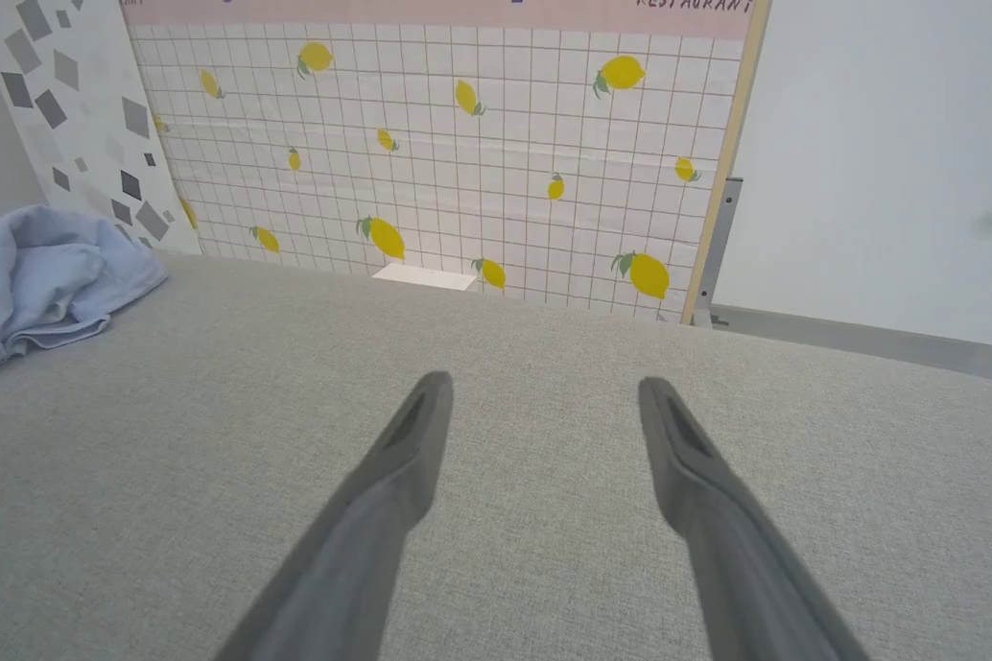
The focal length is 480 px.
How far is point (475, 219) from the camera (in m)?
1.001
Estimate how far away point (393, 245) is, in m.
1.084
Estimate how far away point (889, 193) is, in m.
0.935
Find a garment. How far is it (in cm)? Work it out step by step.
Location: (44, 270)
Edge pixels: (7, 214), (53, 347)
Apparent size = sqrt((53 - 7)^2 + (347 - 214)^2) = 141 px
True size ≈ 12.2 cm
Distance = focal length * true size / apparent size = 480 * 12.2 / 141 = 41.5 cm
